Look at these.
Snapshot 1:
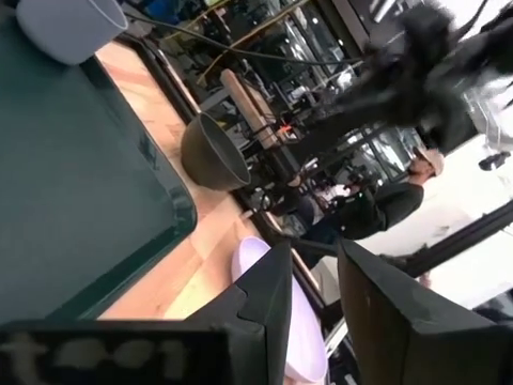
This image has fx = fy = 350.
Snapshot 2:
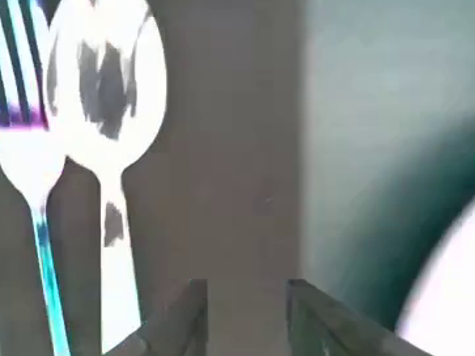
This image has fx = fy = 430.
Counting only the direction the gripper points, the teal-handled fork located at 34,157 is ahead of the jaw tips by 0.044 m.
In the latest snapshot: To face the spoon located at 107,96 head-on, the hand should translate 0.046 m left and 0.048 m up.
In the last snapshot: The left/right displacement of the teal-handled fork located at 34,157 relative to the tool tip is 0.070 m left.
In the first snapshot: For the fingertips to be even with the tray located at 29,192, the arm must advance 0.169 m.
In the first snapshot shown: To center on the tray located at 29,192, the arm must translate left.
